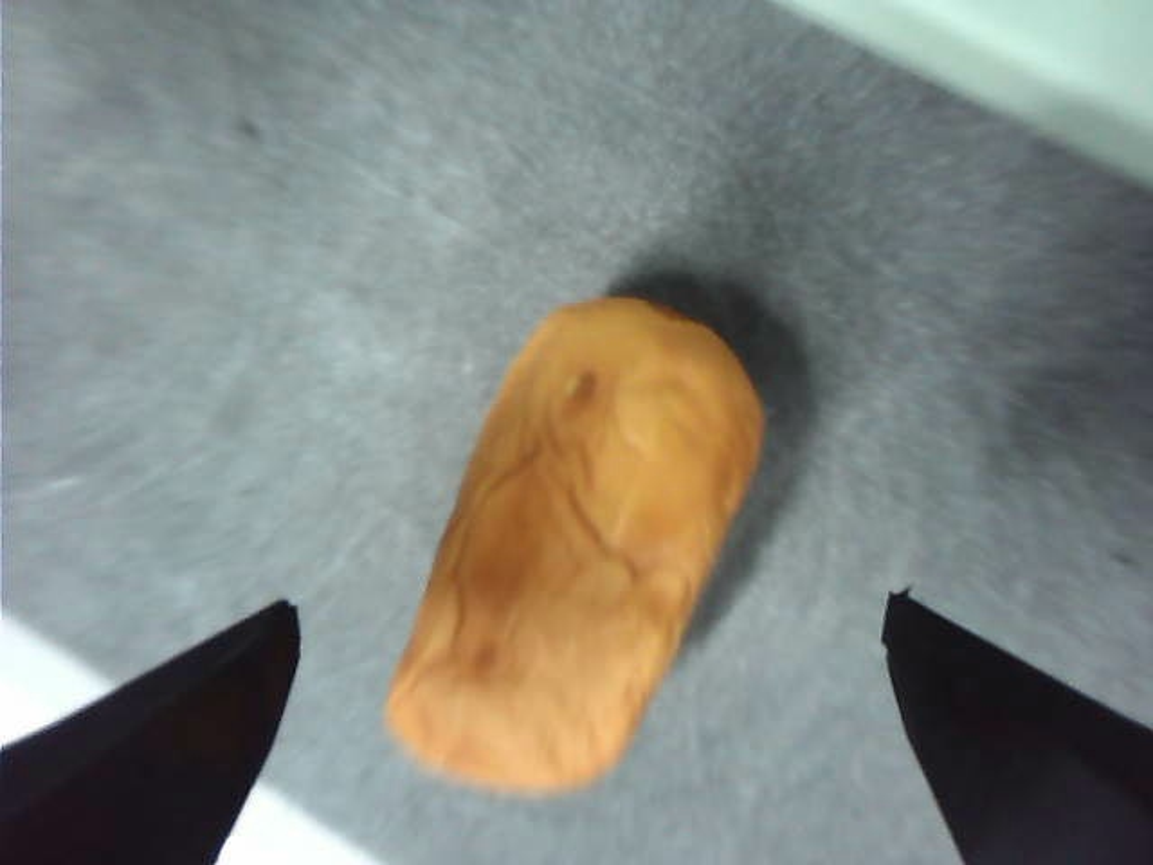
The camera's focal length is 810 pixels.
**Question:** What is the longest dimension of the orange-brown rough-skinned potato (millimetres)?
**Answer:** Roughly 87 mm.

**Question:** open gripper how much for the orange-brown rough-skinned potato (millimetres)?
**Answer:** About 42 mm.

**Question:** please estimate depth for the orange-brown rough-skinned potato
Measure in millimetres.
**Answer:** Maybe 126 mm.

